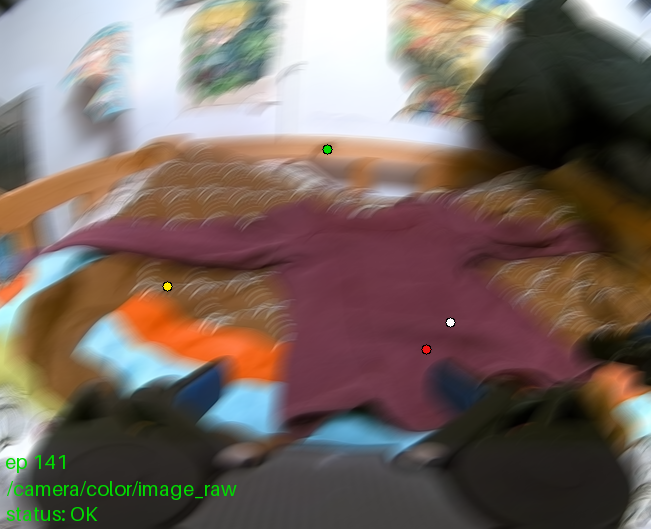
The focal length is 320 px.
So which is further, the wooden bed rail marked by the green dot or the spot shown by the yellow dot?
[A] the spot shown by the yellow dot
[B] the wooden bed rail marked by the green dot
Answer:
[B] the wooden bed rail marked by the green dot
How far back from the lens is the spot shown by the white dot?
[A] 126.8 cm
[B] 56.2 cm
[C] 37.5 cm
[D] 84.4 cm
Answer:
[C] 37.5 cm
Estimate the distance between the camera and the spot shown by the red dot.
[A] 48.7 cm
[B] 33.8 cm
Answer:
[B] 33.8 cm
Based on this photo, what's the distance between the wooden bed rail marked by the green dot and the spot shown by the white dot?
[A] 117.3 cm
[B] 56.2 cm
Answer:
[B] 56.2 cm
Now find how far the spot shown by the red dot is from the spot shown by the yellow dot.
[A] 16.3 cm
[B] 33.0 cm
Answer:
[B] 33.0 cm
